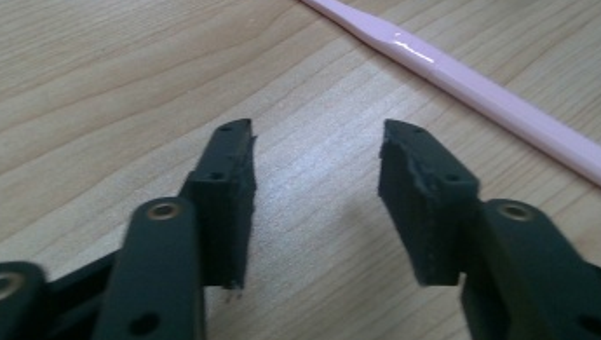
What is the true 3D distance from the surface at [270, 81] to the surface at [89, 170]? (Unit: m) 0.066 m
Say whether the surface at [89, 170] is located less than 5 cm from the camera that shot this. No
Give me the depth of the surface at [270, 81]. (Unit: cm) 13.5 cm
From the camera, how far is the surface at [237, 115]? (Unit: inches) 5.0 in
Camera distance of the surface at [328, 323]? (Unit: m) 0.105 m
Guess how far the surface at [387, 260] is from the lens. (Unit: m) 0.114 m
